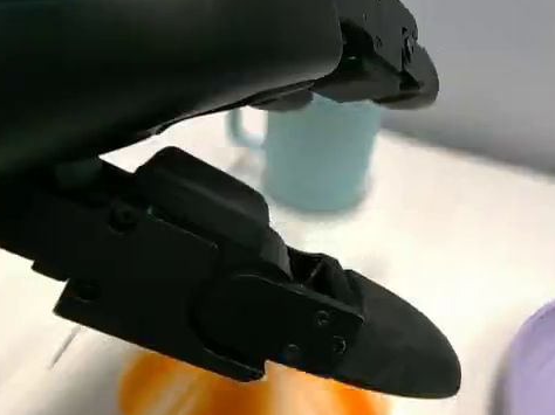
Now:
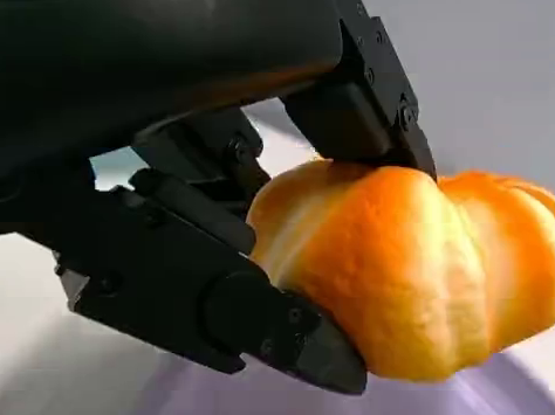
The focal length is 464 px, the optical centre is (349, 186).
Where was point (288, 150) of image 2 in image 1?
[463, 171]
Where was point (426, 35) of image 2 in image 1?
out of view
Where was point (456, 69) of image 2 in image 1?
out of view
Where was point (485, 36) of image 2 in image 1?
out of view
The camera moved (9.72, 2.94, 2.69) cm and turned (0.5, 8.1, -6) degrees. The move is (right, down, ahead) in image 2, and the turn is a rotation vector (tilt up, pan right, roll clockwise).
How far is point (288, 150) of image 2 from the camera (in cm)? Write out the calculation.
Same point in image 1: (463, 171)
Lens distortion: small
Corrected for the turn = (463, 171) rotated by (-0.5, -8.1, 6) degrees = (396, 184)
Shift in x = 396 - 288 = 108 px
Pixels from centre = 396 - 349 = 47 px
Depth = (focal length * move right - pixels from centre * move ahead) / shift = (464 * 9.72 - 47 * 2.69) / 108 = (4510.08 - 126.43) / 108 = 4383.65 / 108 = 40.6 cm
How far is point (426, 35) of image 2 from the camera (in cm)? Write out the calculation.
Same point in image 1: out of view, so can't triangulate
Estimated depth ≈ 39.9 cm
